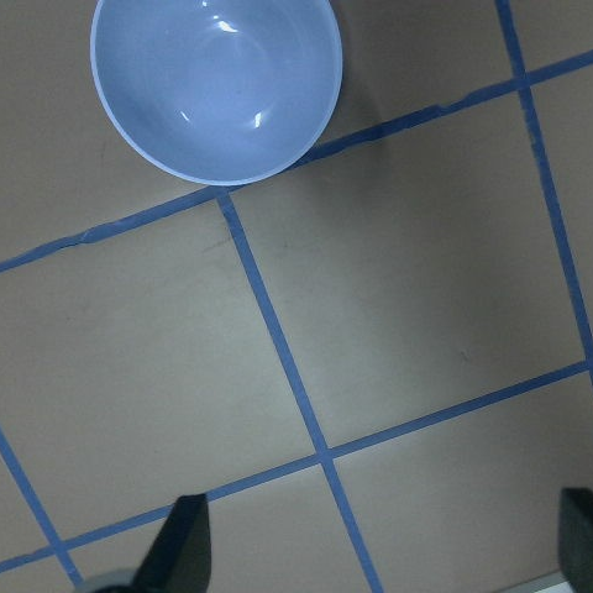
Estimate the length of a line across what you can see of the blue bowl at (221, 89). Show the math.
Actual size ≈ 14.4 cm
Edge pixels: (98, 92), (337, 92)
Size in pixels = 337 − 98 = 239 px
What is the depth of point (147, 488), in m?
0.482
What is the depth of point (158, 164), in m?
0.354
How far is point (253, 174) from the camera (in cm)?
36.5
